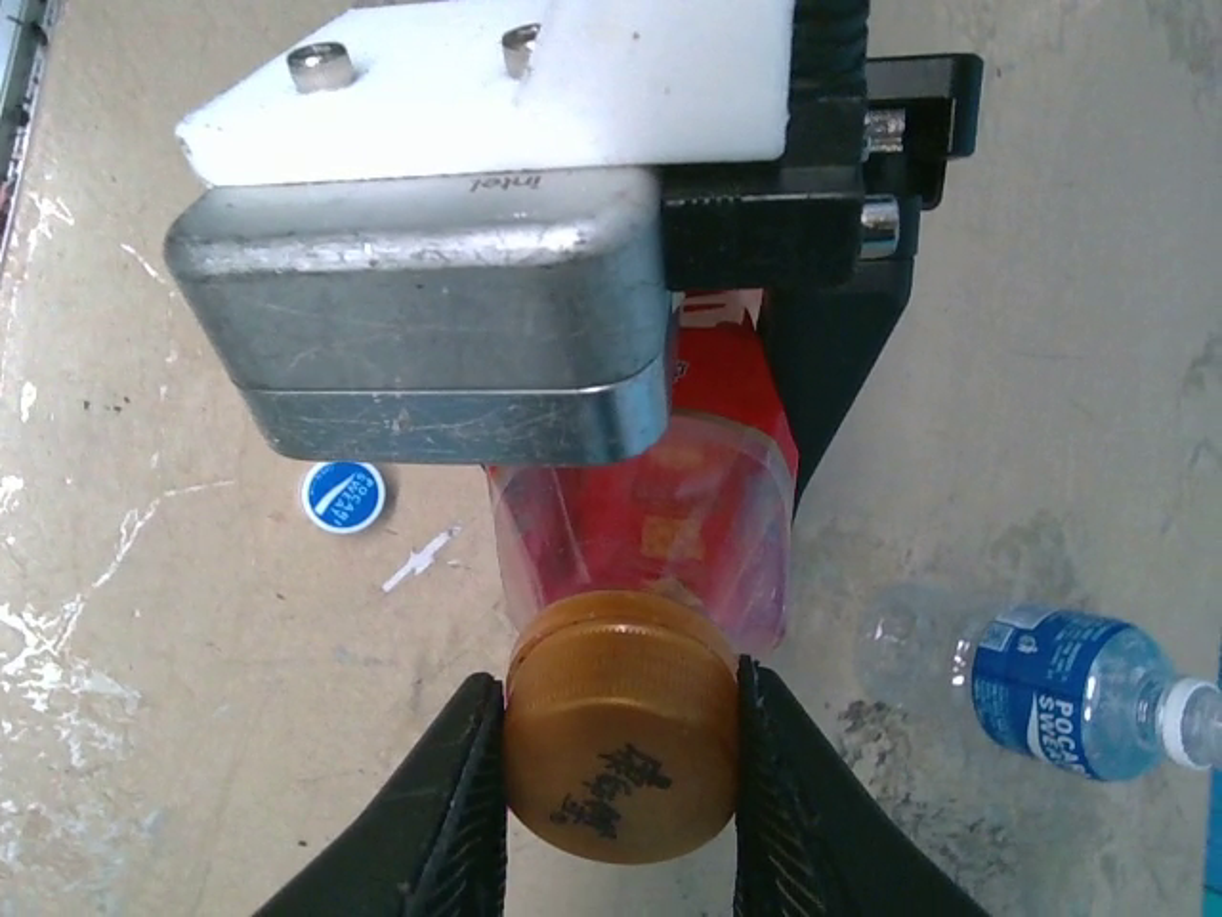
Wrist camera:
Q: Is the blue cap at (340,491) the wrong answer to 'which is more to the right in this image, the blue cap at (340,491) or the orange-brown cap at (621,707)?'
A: Yes
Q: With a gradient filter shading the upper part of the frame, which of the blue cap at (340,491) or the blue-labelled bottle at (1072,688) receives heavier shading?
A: The blue cap
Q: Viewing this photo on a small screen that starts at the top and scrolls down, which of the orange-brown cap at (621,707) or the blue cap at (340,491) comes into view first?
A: The blue cap
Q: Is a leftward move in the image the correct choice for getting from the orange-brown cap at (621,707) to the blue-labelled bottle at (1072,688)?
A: No
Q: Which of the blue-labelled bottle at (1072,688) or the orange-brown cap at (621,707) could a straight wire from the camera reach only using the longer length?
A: The blue-labelled bottle
